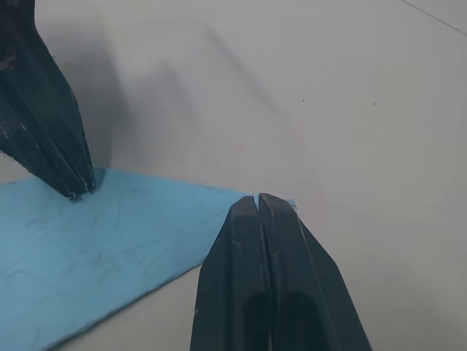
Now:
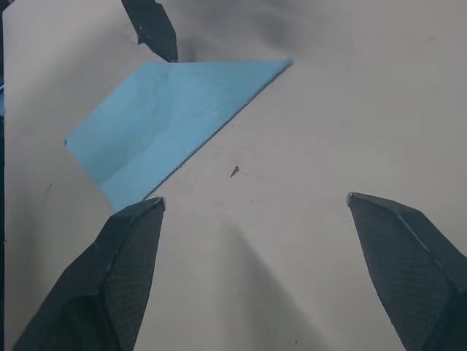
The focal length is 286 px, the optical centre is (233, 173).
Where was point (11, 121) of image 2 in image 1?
out of view
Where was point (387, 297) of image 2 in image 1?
on the gripper
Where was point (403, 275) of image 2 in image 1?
on the gripper
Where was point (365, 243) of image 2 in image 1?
on the gripper
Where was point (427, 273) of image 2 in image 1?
on the gripper
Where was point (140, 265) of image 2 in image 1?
on the gripper
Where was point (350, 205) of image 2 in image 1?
on the gripper
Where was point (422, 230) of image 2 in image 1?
on the gripper
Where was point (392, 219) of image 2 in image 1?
on the gripper
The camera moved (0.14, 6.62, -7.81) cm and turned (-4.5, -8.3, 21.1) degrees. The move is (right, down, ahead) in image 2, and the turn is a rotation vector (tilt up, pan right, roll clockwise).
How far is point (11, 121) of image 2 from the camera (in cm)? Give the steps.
Match in image 1: out of view, so can't triangulate
Estimated depth ≈ 32.9 cm
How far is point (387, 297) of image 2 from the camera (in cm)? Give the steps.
Match in image 1: it moves with the camera, so can't triangulate
Estimated depth ≈ 7.8 cm
